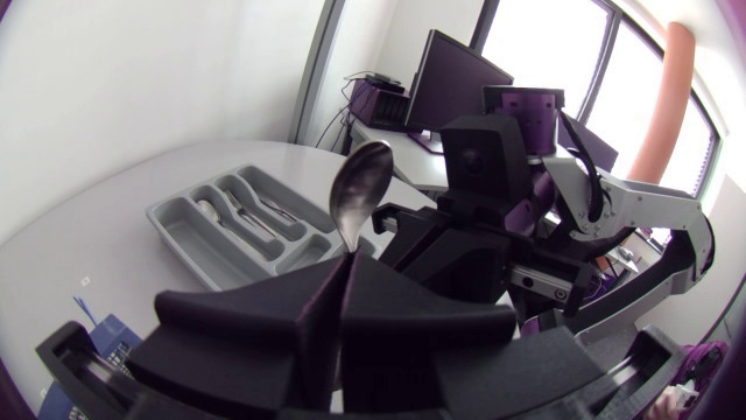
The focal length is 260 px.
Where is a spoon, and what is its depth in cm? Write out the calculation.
Location: (364, 175)
Endpoints: (338, 228), (382, 141)
Apparent span = √((382 − 338)² + (228 − 141)²) = 97 px
Actual span ≈ 4.5 cm
Depth = focal length × actual span / apparent span = 260 × 4.5 / 97 = 12.1 cm
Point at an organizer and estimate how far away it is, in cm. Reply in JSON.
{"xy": [231, 252], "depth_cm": 38.4}
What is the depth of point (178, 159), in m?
0.596
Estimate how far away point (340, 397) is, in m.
0.267
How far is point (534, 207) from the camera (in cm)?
15.5
